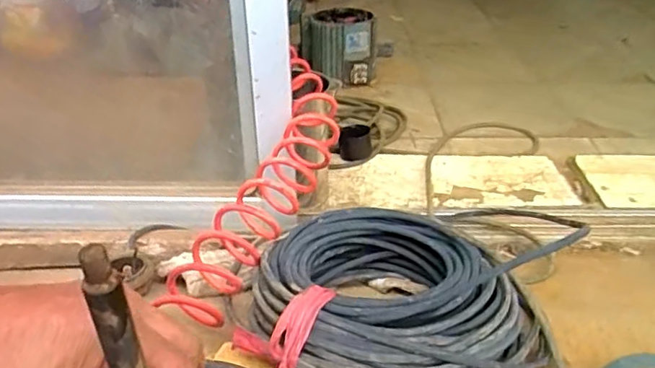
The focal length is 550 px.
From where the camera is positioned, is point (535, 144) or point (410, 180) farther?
point (535, 144)

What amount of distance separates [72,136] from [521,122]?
2.863 feet

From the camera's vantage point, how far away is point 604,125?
1152 millimetres

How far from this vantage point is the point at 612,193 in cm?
94.2

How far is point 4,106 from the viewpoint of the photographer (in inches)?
32.29

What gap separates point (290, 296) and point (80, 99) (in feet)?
1.591

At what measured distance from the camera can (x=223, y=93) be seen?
2.506ft

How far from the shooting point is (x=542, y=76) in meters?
1.406

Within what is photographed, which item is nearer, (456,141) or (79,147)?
(79,147)

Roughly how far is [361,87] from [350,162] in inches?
14.35

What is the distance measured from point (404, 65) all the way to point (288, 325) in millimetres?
1052

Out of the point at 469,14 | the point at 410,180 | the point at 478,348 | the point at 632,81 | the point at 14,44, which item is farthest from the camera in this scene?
the point at 469,14

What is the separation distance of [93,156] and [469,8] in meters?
1.348

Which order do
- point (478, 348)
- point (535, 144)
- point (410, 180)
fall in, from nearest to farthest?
point (478, 348), point (410, 180), point (535, 144)

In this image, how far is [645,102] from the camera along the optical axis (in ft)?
3.964

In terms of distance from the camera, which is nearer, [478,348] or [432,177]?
[478,348]

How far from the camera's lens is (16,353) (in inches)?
8.86

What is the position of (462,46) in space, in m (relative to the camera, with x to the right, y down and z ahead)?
(0.380, -0.388, 1.555)

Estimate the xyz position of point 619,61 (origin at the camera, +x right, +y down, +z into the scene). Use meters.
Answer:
(0.773, -0.324, 1.460)

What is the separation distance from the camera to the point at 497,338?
504 millimetres

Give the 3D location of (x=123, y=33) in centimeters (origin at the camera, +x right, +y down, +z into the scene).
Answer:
(-27.9, -20.6, 75.4)

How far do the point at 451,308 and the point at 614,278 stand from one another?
335mm

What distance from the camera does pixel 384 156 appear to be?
106.4 cm
